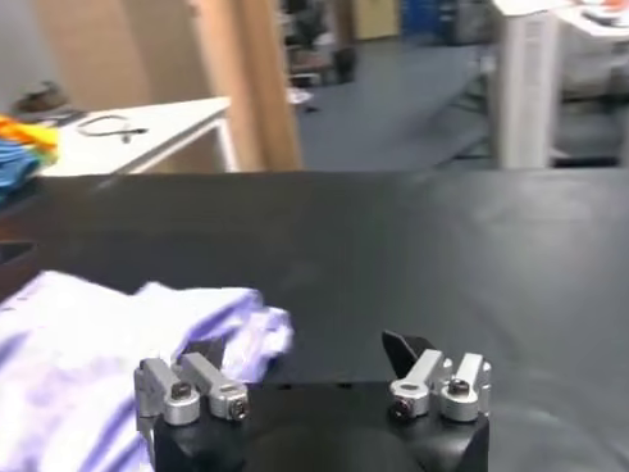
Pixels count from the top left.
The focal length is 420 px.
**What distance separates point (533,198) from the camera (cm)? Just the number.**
47.7

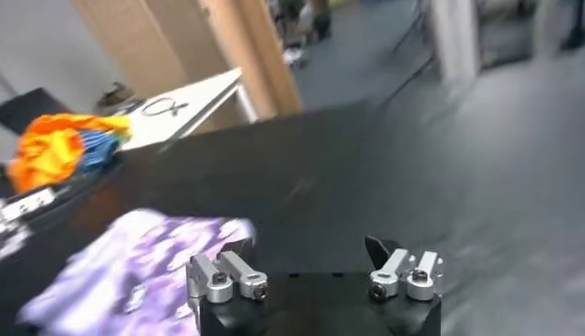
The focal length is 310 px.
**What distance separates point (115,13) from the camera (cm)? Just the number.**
199.9

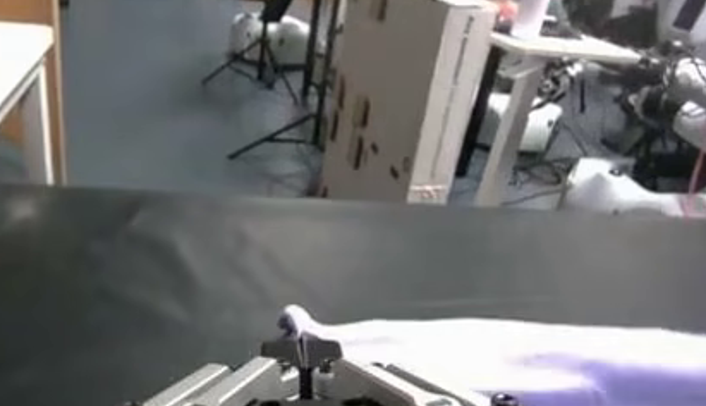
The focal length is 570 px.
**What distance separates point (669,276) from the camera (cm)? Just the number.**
54.0

